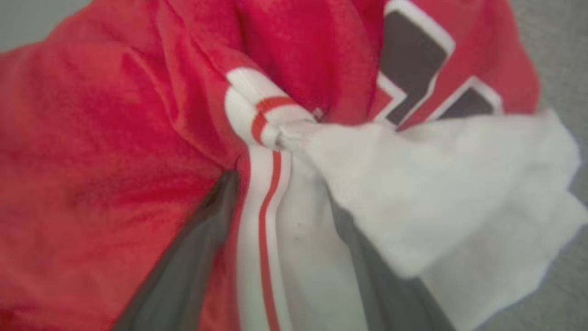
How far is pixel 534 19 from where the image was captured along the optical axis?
10.2cm

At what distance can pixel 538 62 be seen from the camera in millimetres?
98

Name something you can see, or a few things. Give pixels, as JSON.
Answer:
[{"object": "garment", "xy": [115, 161]}]
